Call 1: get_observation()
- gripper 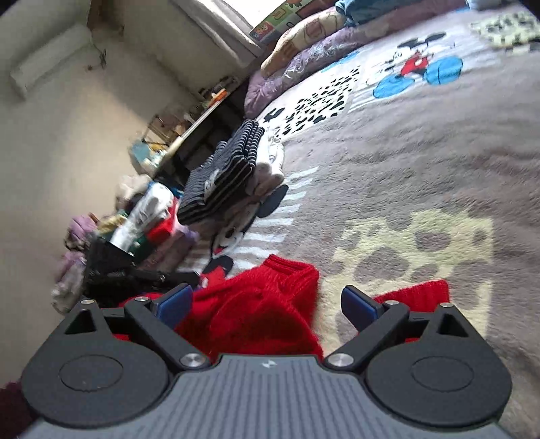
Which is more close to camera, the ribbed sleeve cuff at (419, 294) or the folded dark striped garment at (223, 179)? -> The ribbed sleeve cuff
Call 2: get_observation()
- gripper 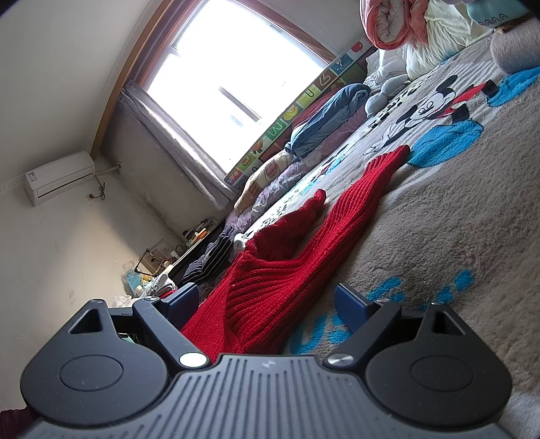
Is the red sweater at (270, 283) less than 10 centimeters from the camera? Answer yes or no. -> No
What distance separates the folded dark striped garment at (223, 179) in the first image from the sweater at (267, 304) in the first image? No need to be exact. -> 29 centimeters
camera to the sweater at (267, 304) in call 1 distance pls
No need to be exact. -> 14 centimeters
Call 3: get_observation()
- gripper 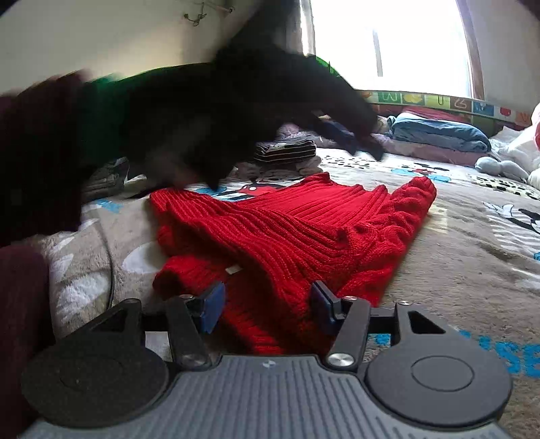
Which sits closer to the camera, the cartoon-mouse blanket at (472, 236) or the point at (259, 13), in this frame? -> The point at (259, 13)
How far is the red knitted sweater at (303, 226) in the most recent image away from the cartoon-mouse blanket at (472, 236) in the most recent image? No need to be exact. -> 23 centimeters
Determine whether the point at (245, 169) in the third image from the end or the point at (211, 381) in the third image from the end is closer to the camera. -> The point at (211, 381) in the third image from the end
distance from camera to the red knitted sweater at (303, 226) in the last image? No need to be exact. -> 23 centimeters
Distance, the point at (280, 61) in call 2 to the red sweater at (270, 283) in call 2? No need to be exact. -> 189 centimeters
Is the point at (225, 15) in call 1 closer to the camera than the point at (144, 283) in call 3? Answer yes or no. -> No
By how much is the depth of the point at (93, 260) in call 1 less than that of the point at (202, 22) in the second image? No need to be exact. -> 130 centimeters
